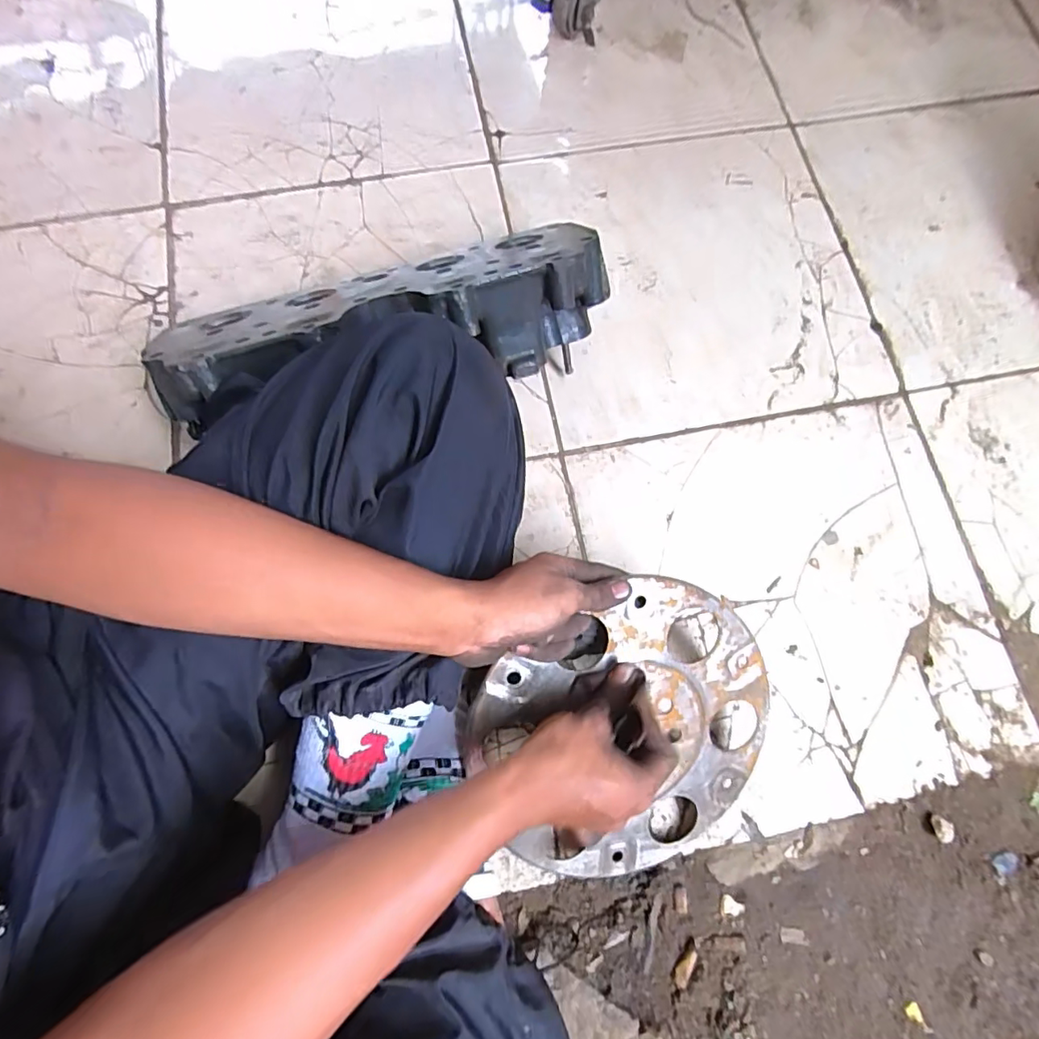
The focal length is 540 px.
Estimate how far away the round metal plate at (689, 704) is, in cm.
46.1
